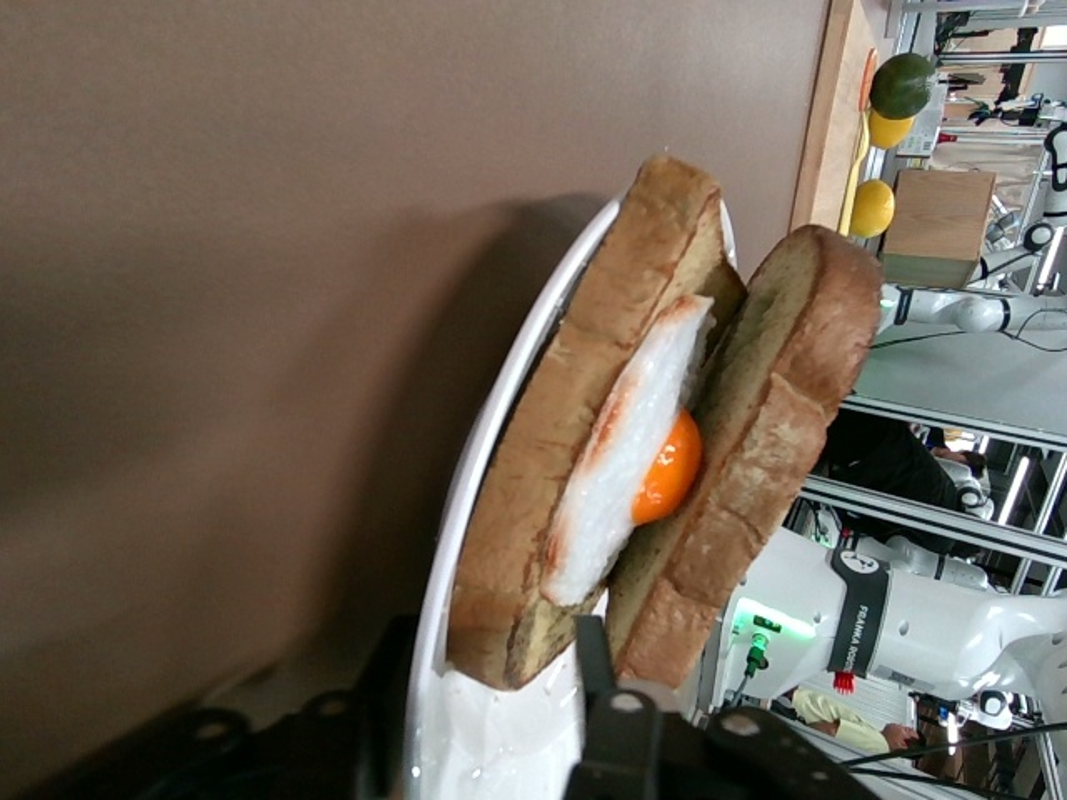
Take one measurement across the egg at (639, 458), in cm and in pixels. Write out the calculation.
True size: about 8.3 cm
Edges: (574, 604), (711, 302)
Size in pixels = sqrt((711 - 574)^2 + (604 - 302)^2) = 332 px
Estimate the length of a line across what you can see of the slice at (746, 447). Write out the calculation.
True size: about 12.0 cm
Edges: (637, 677), (845, 241)
Size in pixels = sqrt((845 - 637)^2 + (677 - 241)^2) = 483 px
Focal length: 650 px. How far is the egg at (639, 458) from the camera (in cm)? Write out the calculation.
Distance = focal length * true size / size in pixels = 650 * 8.3 / 332 = 16.3 cm
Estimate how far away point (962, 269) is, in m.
2.49
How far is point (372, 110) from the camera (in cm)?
11.9
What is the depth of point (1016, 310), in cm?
217.8
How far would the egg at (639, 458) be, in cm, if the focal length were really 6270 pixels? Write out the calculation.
Distance = focal length * true size / size in pixels = 6270 * 8.3 / 332 = 156.8 cm
